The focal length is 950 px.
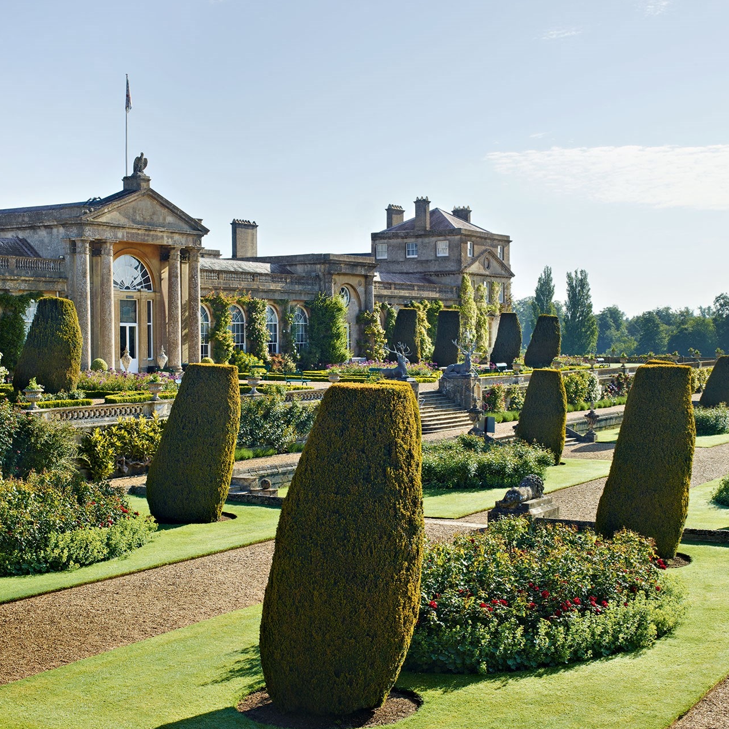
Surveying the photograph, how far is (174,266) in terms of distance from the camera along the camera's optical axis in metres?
37.8

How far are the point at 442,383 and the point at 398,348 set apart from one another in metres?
11.0

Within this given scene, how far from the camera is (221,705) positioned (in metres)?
7.71

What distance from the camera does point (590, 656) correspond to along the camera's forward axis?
8.77 metres

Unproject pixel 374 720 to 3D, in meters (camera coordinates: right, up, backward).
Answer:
(0.08, -2.77, -7.39)

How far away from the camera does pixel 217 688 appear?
809 centimetres

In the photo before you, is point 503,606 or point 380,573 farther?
point 503,606

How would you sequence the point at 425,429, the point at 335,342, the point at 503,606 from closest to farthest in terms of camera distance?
the point at 503,606
the point at 425,429
the point at 335,342

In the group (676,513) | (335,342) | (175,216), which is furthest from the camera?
(335,342)

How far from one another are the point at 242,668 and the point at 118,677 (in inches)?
42.8

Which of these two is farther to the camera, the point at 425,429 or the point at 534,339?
the point at 534,339

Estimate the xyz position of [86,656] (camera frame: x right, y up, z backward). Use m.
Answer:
(-2.65, -2.77, -9.04)

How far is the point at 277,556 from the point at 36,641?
11.6 ft

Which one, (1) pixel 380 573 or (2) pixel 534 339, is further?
(2) pixel 534 339

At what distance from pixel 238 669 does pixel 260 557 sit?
14.6 feet

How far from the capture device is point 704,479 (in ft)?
69.9

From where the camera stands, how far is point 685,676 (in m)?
8.34

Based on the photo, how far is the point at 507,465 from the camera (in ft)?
67.5

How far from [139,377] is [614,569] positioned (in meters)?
22.3

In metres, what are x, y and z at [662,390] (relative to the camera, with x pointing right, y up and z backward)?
(4.10, -0.36, -13.08)

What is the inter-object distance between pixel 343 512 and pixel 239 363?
33.1 metres

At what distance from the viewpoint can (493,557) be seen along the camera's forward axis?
9892 mm

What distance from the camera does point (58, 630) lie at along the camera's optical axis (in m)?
9.86
